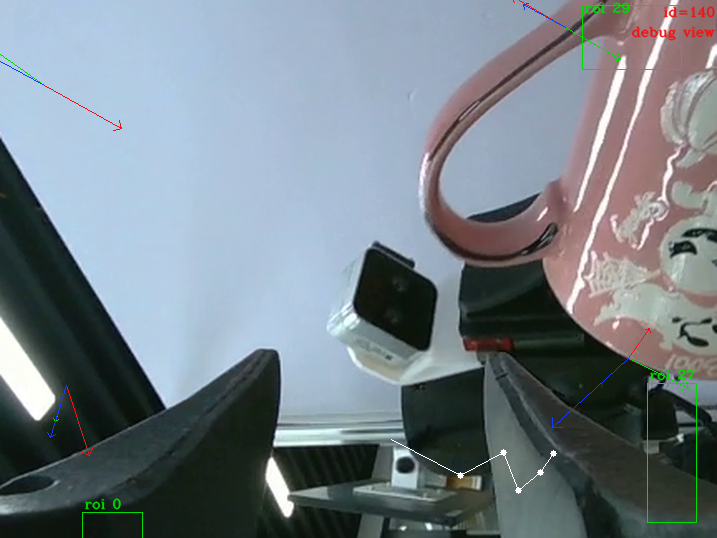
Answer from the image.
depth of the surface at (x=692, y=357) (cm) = 18
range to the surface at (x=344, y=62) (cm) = 62
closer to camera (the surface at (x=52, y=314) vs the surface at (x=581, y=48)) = surface at (x=581, y=48)
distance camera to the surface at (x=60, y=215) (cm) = 81
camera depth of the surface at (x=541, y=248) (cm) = 20
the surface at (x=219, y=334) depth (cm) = 86
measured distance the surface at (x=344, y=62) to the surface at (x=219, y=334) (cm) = 41
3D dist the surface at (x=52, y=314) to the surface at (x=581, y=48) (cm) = 235
